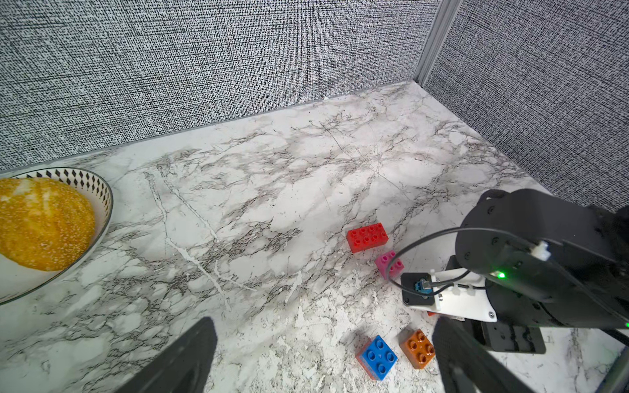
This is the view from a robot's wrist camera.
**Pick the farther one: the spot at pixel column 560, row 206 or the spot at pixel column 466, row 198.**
the spot at pixel column 466, row 198

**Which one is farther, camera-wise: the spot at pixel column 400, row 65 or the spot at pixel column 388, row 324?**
the spot at pixel column 400, row 65

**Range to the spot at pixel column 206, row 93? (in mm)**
485 mm

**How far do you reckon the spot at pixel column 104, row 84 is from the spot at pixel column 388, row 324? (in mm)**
606 mm

